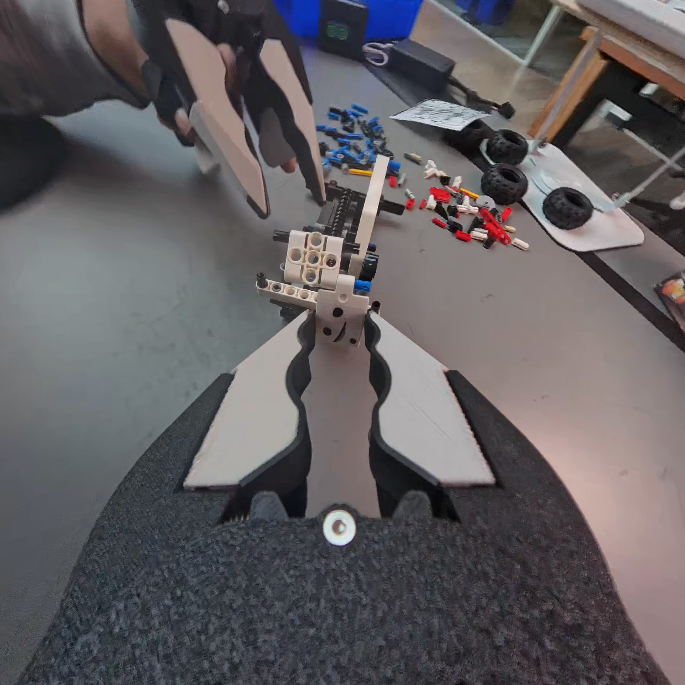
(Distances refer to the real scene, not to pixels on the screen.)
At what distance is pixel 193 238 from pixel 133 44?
121mm

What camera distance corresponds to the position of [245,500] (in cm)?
6.4

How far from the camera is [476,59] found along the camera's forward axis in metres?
2.767

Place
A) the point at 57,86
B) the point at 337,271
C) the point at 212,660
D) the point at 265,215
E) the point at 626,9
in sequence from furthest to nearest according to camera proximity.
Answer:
the point at 626,9 > the point at 57,86 > the point at 265,215 > the point at 337,271 > the point at 212,660

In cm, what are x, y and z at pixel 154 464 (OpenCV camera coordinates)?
(-4.3, 2.8, 6.6)

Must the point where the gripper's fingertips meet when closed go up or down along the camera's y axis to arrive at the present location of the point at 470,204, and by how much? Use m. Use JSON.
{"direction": "up", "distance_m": 0.151}

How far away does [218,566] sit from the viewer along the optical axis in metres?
0.047

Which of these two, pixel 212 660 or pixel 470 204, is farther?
pixel 470 204

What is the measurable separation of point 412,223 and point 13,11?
32.3cm

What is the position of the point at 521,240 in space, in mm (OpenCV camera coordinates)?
(200, -113, 321)

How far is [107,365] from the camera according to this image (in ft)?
0.595

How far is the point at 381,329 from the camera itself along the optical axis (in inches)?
4.66

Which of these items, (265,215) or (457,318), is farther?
(457,318)

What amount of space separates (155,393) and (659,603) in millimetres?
343

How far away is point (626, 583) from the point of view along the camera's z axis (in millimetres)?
183

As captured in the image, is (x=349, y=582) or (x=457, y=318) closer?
(x=349, y=582)

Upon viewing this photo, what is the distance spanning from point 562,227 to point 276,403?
1.394 ft

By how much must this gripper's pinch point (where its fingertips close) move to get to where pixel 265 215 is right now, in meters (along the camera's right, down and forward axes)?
(-0.049, -0.067, 0.032)

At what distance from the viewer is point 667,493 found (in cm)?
21.8

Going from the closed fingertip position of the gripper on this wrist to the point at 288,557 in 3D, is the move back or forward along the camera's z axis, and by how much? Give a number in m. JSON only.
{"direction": "back", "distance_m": 0.105}

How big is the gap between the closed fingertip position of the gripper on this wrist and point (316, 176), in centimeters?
11.6

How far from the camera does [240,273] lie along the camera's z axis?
23.5 centimetres

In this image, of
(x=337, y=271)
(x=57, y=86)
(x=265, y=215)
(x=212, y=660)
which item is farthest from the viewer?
(x=57, y=86)

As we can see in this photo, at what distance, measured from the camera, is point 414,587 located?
4.5 centimetres

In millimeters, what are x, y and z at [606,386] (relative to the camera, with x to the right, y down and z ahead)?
(235, 39, 255)

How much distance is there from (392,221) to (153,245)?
0.733ft

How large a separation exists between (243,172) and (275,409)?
0.157 meters
